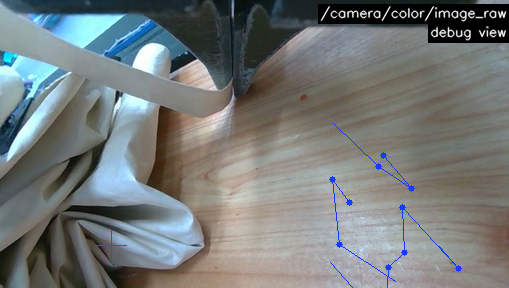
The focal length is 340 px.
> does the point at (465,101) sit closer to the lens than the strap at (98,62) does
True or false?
true
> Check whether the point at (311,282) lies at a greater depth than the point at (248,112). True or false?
false
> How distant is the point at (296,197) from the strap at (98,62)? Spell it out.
eight centimetres
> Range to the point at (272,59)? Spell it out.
fifteen centimetres
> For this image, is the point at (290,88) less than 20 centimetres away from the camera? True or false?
true
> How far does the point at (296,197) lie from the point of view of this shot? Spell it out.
eleven centimetres
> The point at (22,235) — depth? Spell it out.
twelve centimetres
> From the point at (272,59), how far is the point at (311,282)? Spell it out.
nine centimetres
